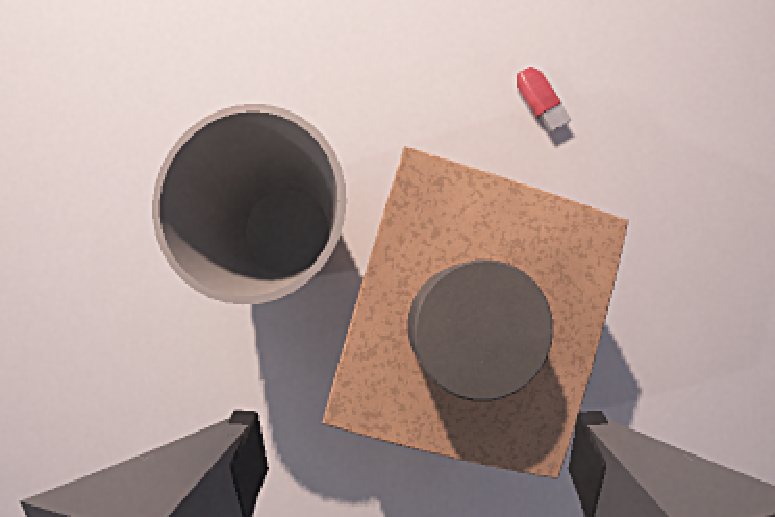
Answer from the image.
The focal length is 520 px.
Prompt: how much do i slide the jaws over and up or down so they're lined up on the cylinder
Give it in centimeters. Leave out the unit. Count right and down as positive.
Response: 2.0, -1.3

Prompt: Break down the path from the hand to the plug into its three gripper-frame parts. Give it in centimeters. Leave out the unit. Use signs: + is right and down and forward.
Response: 7.1, -8.8, 18.9

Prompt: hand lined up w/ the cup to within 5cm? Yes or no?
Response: No.

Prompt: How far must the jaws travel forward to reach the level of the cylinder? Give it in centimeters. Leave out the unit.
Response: 4.4

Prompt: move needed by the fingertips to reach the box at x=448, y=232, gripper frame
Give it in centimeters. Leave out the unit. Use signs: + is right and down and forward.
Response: 1.2, -3.5, 8.4

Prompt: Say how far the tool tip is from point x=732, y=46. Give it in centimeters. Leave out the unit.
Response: 35.5

